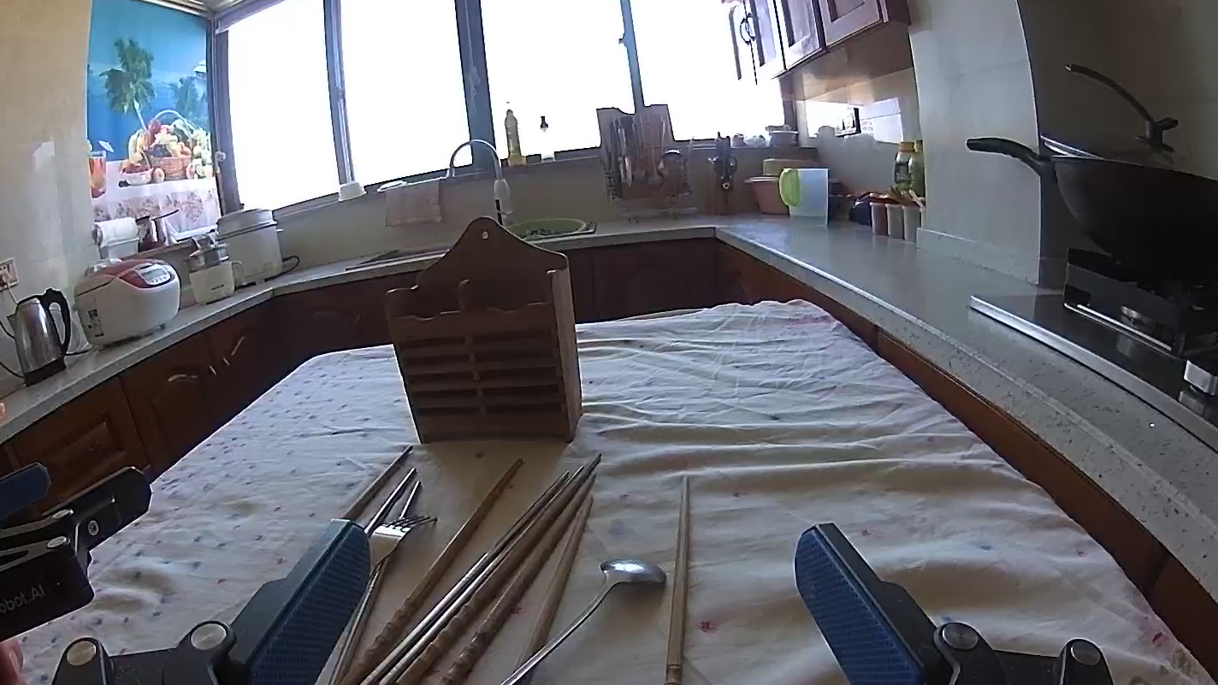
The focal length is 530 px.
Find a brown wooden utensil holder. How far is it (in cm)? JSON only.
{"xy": [487, 344], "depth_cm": 41.2}
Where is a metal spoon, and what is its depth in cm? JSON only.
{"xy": [535, 660], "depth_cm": 21.7}
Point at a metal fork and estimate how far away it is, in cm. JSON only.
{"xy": [398, 532], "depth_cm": 32.4}
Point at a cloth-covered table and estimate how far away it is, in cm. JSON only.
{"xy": [783, 421], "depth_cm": 41.3}
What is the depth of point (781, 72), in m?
1.30
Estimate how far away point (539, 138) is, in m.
1.96
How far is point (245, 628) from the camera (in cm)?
6.4
